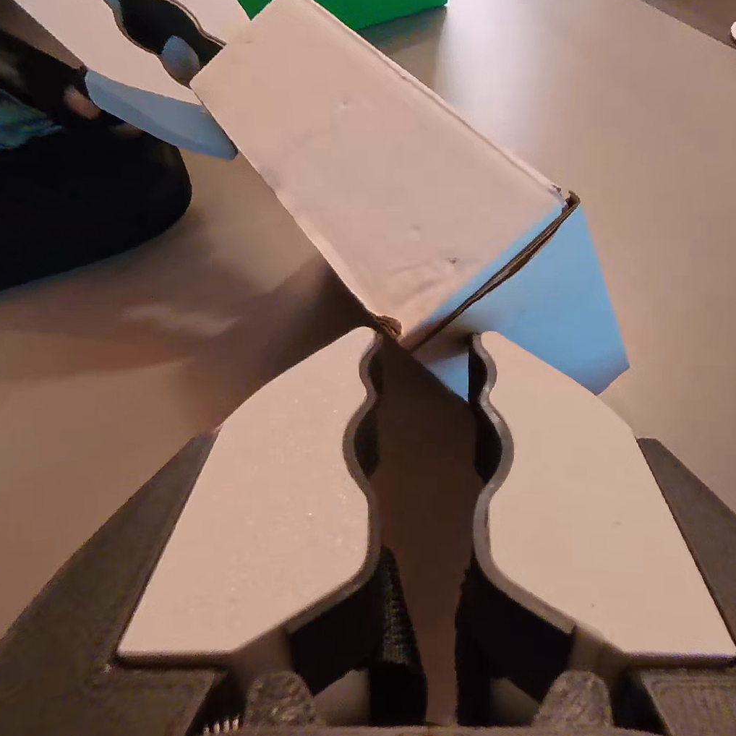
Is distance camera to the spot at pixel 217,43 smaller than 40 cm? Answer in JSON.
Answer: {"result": true}
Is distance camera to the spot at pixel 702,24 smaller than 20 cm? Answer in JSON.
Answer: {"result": false}
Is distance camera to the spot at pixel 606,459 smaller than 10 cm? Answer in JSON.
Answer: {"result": true}
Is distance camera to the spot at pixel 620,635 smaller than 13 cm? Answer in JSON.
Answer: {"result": true}
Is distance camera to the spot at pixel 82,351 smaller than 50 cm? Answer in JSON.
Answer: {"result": true}
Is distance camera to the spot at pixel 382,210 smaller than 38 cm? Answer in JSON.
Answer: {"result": true}
